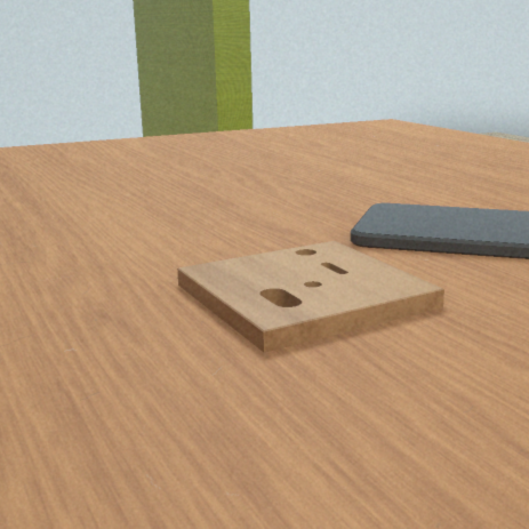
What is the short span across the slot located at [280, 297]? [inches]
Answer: 0.5 inches
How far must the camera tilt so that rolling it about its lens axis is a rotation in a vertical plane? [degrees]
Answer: 18°
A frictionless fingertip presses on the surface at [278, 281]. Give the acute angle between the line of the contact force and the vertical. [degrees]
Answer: 0°
